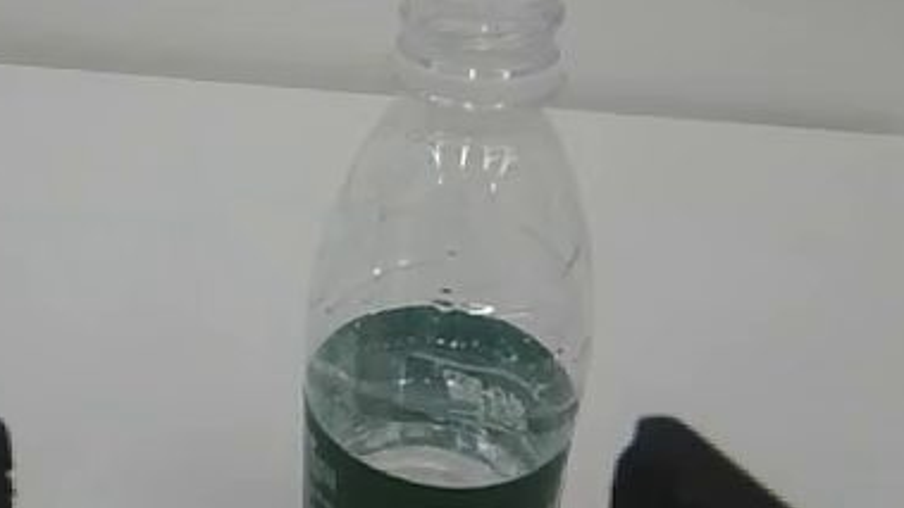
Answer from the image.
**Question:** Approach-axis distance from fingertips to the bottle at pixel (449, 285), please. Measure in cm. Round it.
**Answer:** 9

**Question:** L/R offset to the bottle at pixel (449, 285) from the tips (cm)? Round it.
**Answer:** 3 right

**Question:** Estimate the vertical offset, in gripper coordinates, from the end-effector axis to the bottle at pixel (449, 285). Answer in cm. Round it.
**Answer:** 3 down

